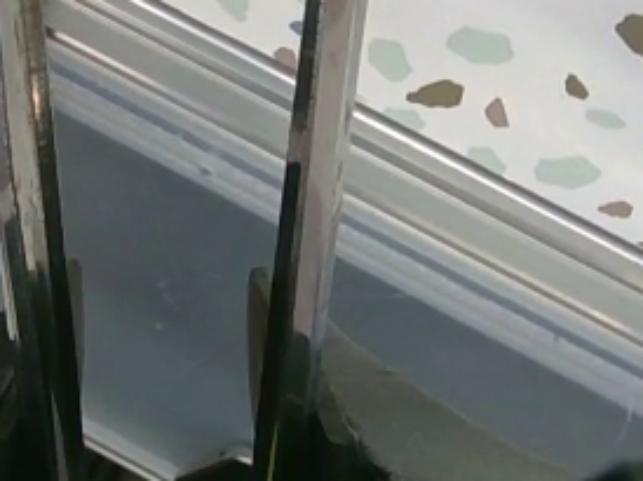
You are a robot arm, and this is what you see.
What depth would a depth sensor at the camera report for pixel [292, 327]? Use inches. approx. 3.9 inches
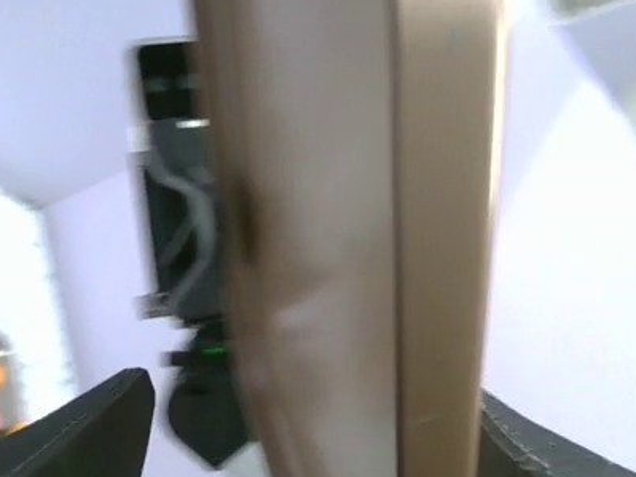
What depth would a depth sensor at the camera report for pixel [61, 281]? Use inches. approx. 41.0 inches
